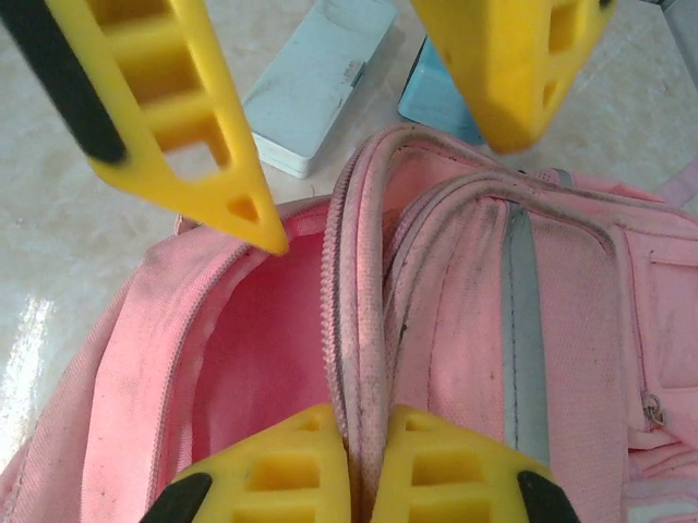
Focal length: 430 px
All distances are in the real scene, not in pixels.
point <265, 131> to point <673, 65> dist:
496 mm.
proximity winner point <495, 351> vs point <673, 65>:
Point <495, 351>.
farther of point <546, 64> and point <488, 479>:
Point <546, 64>.
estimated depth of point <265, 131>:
297 mm.
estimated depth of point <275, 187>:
305 mm.
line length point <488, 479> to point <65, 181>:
304 mm.
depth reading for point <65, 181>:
271 mm.
